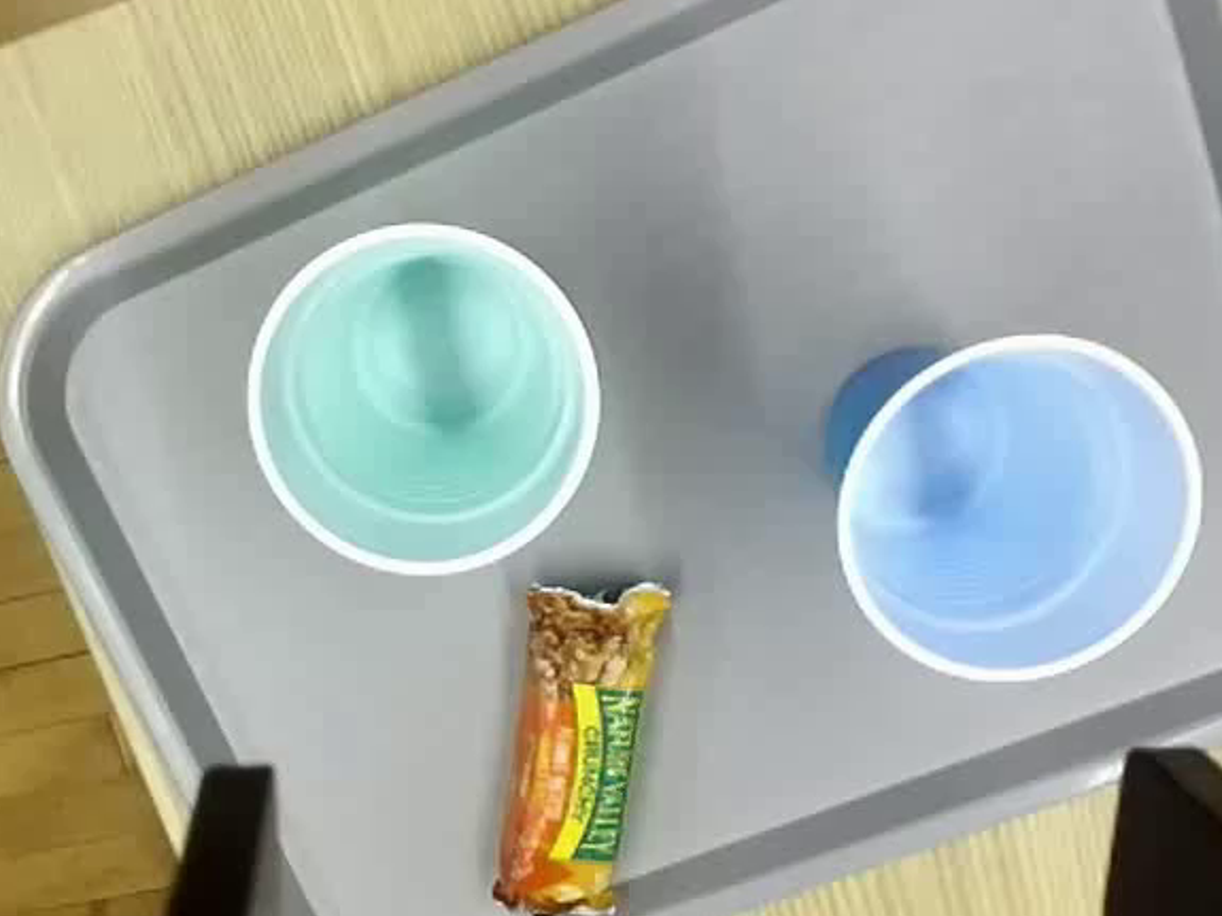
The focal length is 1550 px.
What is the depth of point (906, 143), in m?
0.492
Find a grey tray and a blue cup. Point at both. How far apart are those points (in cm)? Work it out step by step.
Grey tray: at (914, 132), depth: about 49.1 cm
Blue cup: at (1010, 445), depth: about 51.4 cm
Gap in the image plane: about 10.4 cm
Depth gap = 51.4 - 49.1 = 2.3 cm
Straight-line distance = sqrt(gap in the image plane^2 + depth gap^2) = sqrt(10.4^2 + 2.3^2) = 10.7 cm
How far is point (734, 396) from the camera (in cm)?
52.1
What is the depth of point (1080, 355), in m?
0.402
